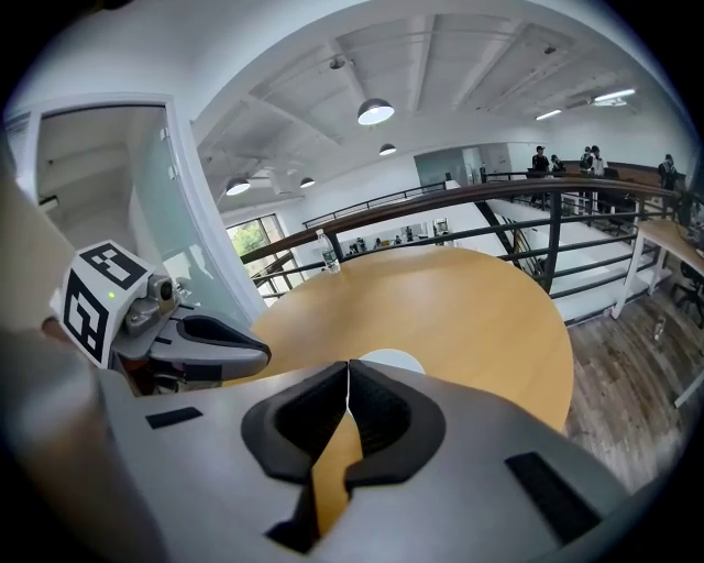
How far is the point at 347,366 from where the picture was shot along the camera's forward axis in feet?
0.330

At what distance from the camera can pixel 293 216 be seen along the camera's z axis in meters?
6.042

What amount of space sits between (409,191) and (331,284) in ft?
20.081

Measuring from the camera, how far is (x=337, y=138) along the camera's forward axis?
14.816 feet

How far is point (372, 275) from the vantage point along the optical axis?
681mm

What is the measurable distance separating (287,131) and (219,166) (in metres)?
1.911

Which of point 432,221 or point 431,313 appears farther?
point 432,221

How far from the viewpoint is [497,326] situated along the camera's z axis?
274mm

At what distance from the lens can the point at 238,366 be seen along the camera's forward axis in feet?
0.358

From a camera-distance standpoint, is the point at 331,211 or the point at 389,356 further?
the point at 331,211

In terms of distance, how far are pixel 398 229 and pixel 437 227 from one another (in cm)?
128.4

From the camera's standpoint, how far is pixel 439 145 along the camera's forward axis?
4532 millimetres

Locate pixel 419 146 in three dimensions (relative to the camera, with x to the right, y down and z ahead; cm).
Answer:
(236.2, -450.8, 467.7)

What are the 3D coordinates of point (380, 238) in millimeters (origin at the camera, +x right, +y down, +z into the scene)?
(984, -1331, 5626)

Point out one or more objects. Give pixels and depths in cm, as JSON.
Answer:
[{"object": "plate", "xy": [391, 360], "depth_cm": 30.1}]

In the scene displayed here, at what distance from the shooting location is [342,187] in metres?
5.676

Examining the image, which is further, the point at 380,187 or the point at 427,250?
the point at 380,187

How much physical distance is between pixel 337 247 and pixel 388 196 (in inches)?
217.06
